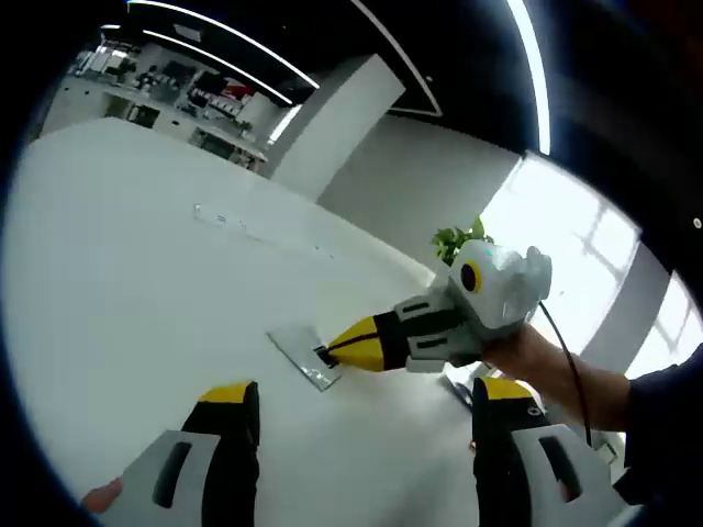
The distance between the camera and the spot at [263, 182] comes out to 28 inches.
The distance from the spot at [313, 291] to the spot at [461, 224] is 93 inches.
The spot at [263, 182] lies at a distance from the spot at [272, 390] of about 29 inches.
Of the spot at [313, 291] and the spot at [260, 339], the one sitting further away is the spot at [313, 291].
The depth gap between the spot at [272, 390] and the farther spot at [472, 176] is 85 inches.
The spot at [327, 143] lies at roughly 92 inches from the camera.
